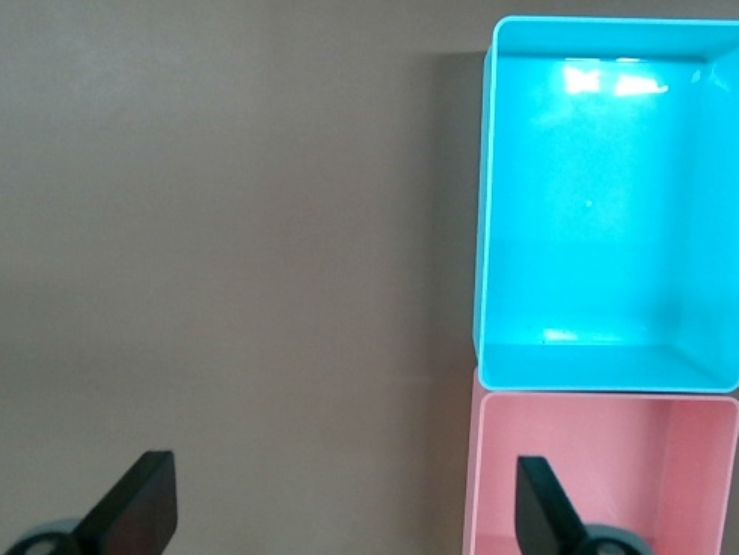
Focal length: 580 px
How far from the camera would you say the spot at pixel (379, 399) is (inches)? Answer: 24.9 in or so.
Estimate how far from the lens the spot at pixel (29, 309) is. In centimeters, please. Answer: It's roughly 62.4 cm from the lens.
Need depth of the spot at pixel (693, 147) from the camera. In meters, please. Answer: Its depth is about 0.566 m.
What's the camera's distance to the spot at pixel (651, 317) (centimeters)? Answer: 60.0 cm from the camera.
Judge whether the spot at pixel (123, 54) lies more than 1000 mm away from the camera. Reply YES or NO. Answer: NO
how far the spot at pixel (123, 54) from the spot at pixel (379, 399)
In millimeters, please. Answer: They're about 438 mm apart.
